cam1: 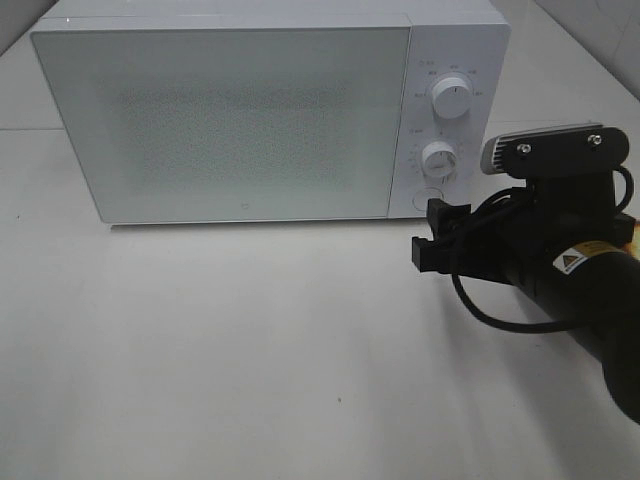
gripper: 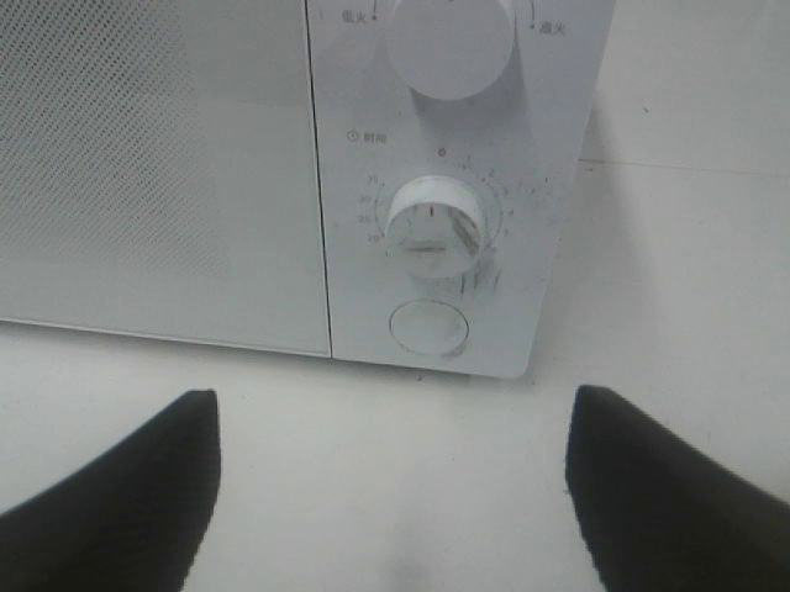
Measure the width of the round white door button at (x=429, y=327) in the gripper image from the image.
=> 34 mm
